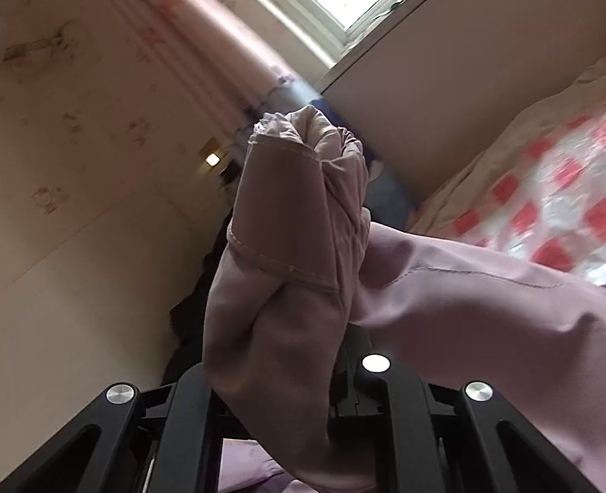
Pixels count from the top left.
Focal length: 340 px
What's the camera's distance to the spot at pixel x=164, y=152? In cm, please.
Estimated at 119.8 centimetres.

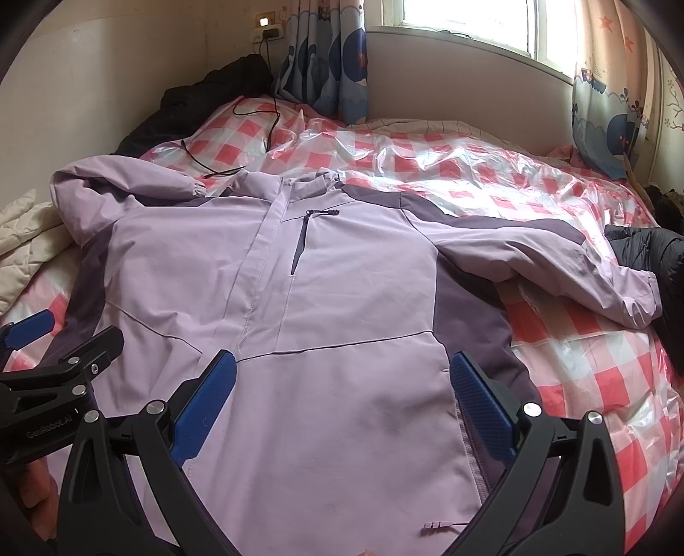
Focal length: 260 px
What's the camera's distance to the spot at pixel x=374, y=202? In cm, please.
Estimated at 42.2 centimetres.

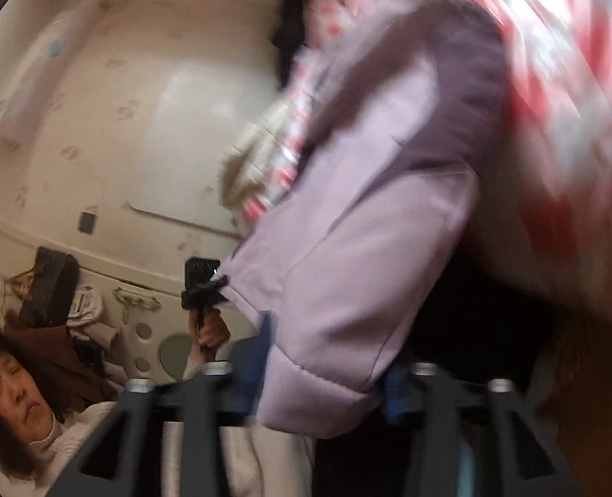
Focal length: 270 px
What's the camera's distance to the spot at pixel x=240, y=133? In cm, please.
Estimated at 105.7 centimetres.

